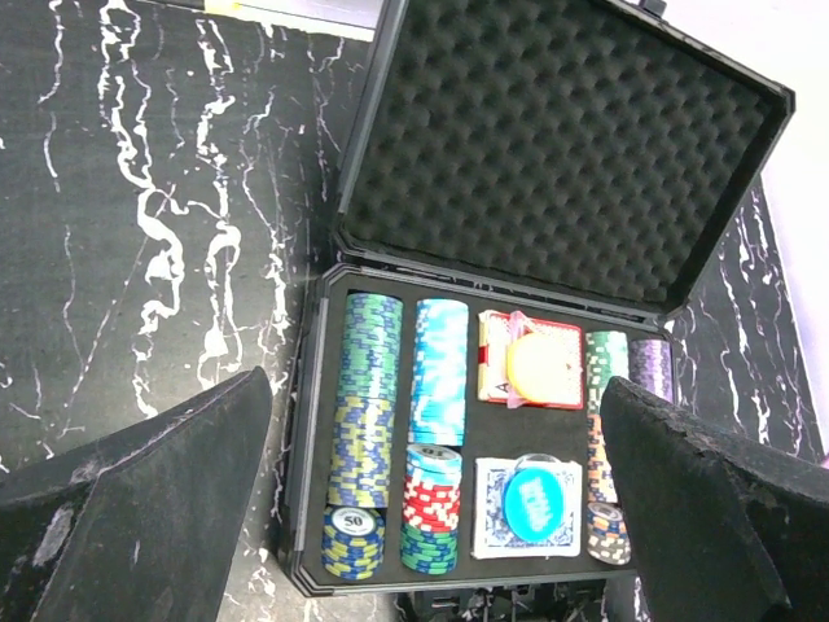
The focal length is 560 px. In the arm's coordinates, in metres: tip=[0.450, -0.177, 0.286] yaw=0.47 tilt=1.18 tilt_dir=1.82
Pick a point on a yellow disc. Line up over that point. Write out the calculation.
Yellow disc: at (535, 366)
Spot straight below the gripper: (246, 425)
Offset right in the picture ~ 0.183 m
Offset up in the picture ~ 0.045 m
Picture right, in the arm's axes = (cos(yaw), sin(yaw)) = (cos(0.47), sin(0.47)) = (0.892, 0.453)
Picture up, in the arm's axes = (-sin(yaw), cos(yaw)) = (-0.453, 0.892)
Move = offset right * picture right + offset up * picture up = 0.183 * (0.892, 0.453) + 0.045 * (-0.453, 0.892) = (0.143, 0.123) m
Target = tip + move = (0.450, -0.177) + (0.143, 0.123) = (0.593, -0.054) m
Distance to move = sqrt(0.143**2 + 0.123**2) = 0.189 m
Lined up to begin with (within 0.02 m)? 0.189 >= 0.02, so no
